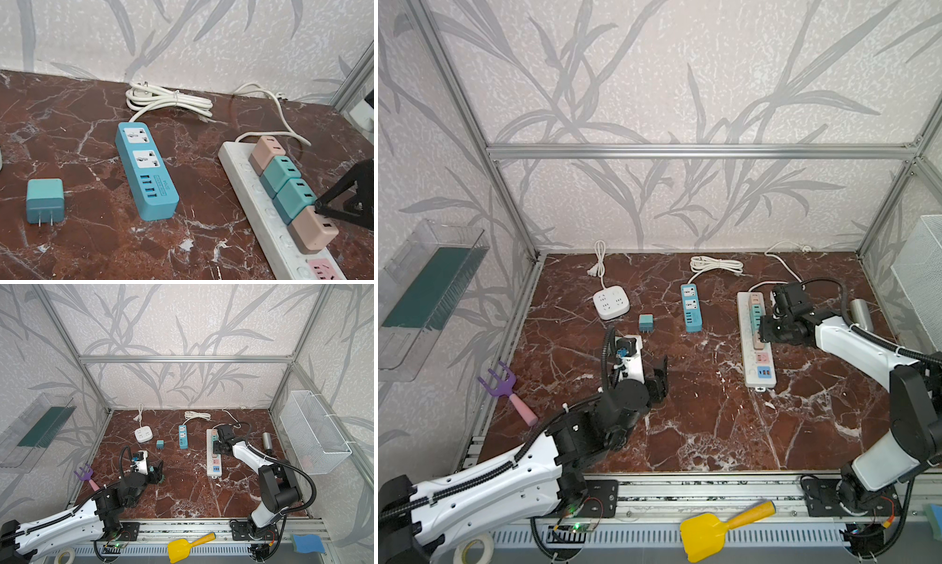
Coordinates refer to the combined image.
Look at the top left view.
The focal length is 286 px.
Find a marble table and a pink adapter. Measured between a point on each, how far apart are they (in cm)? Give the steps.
Marble table: pixel (139, 273), depth ≈ 32.5 cm
Pink adapter: pixel (313, 231), depth ≈ 34.6 cm
Offset across the image ≈ 21.4 cm
Depth offset = 34.6 - 32.5 = 2.1 cm
Total distance = √(offset across the image² + depth offset²) = √(21.4² + 2.1²) = 21.5 cm
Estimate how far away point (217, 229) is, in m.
0.397
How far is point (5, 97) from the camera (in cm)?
47.9
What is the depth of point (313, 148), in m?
0.605
